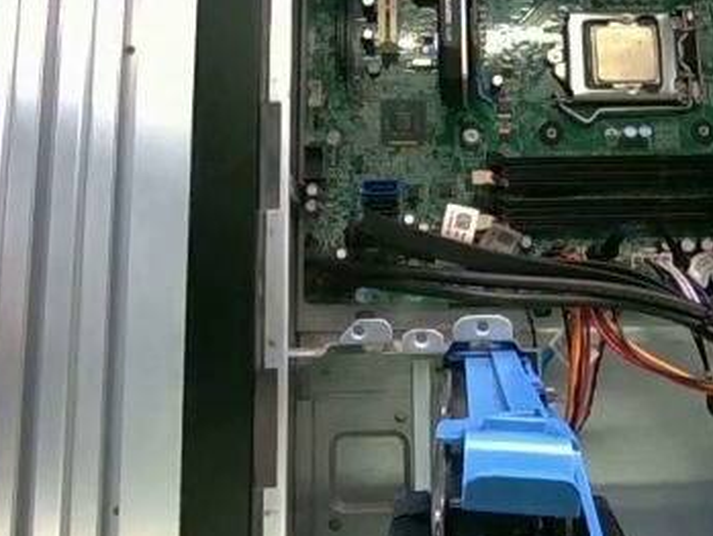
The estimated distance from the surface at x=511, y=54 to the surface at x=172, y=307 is 0.207 m.
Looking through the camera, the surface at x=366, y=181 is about 0.381 m away.
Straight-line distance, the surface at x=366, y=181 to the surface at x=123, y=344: 0.143 m.
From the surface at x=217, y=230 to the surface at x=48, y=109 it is 0.239 m.
